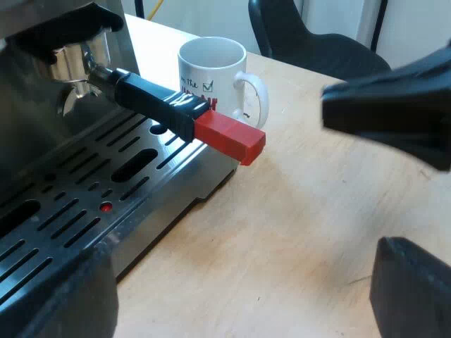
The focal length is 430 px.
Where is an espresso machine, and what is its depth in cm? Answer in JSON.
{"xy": [99, 177], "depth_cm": 39.5}
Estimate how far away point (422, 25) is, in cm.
134.3
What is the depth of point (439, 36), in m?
1.337
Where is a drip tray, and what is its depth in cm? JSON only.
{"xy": [130, 174], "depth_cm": 41.0}
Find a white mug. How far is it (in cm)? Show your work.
Position in the image: (224, 80)
Opposite edges: (178, 57), (267, 92)
Apparent span = √((267 - 178)² + (92 - 57)²) = 96 px
Physical span ≈ 10.9 cm
Distance from the camera = focal length · physical span / apparent span = 430 · 10.9 / 96 = 48.8 cm
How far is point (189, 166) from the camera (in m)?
0.412
